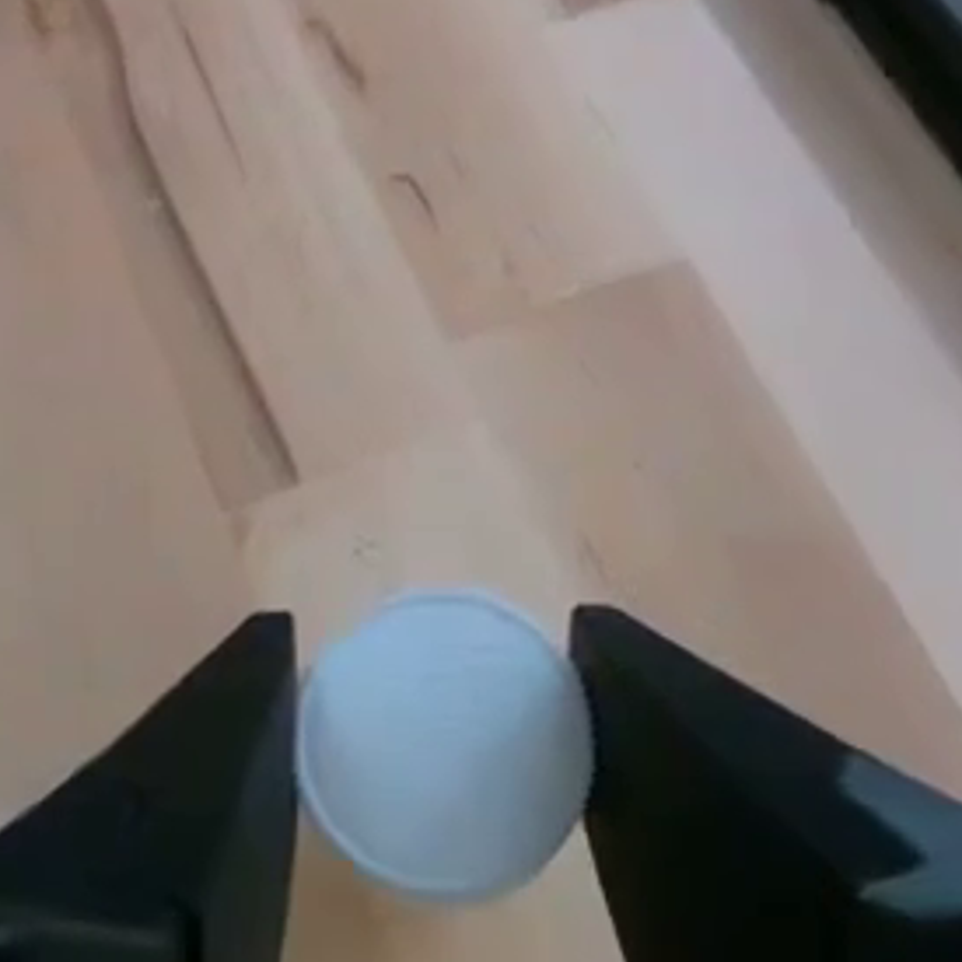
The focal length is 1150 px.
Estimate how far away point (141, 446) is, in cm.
18.1
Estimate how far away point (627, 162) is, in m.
0.20
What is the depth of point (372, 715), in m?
0.10
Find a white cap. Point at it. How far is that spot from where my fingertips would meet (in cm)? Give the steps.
Where the fingertips would meet: at (457, 670), depth ≈ 10.9 cm
White cap: at (442, 708), depth ≈ 9.9 cm
Forward = object depth − fingertip depth = 9.9 − 10.9 = -1.0 cm
Right of the fingertips ≈ -0.2 cm
Down from the fingertips ≈ 0.2 cm
Total distance = √(forward² + right² + down²) = √((-1.0)² + (-0.2)² + 0.2²) = 1.0 cm
